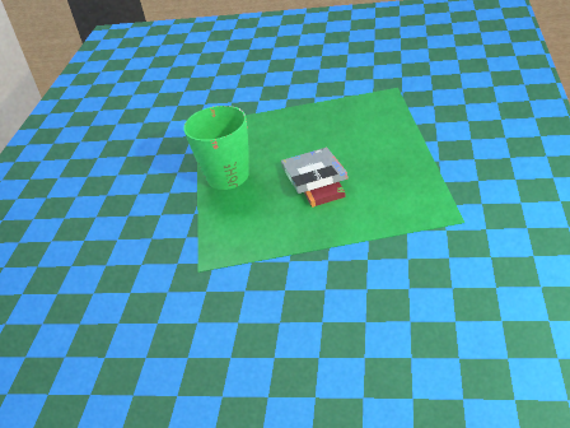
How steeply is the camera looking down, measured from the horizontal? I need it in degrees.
roughly 40°

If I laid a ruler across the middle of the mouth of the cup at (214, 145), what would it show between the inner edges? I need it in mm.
roughly 81 mm

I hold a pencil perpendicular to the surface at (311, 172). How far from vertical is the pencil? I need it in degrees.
roughly 10°

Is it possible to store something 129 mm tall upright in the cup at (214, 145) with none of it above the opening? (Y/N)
N

